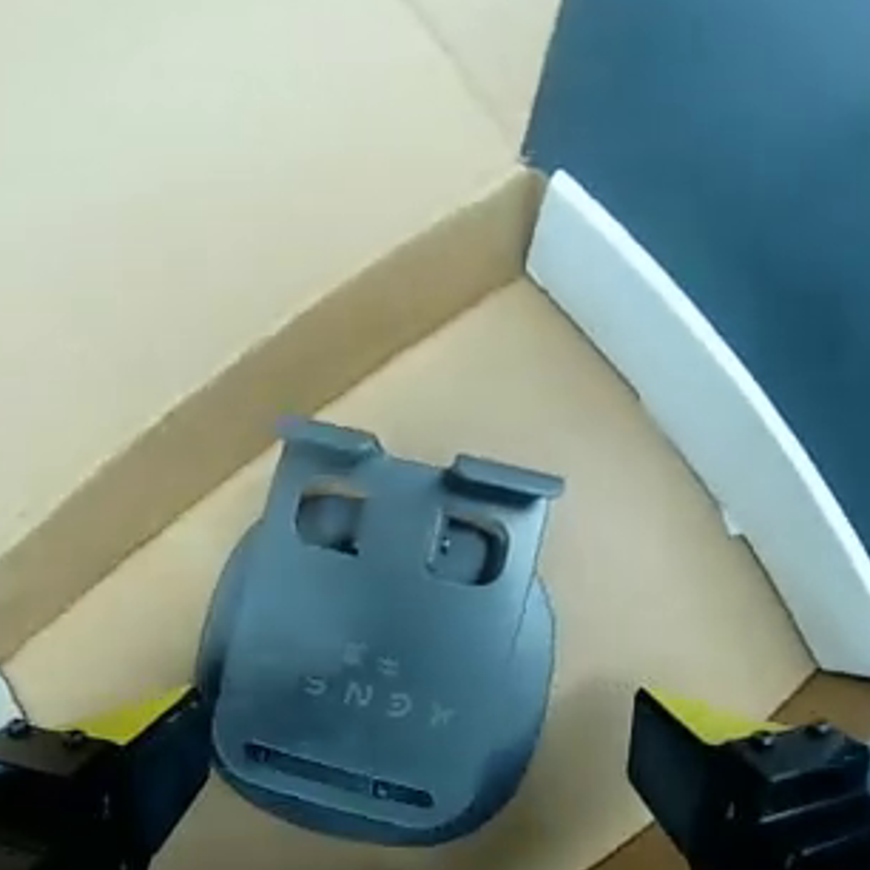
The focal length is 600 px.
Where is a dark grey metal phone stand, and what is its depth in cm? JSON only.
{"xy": [373, 669], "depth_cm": 12.6}
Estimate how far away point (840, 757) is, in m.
0.064
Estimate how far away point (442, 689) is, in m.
0.125
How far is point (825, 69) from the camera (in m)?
0.175
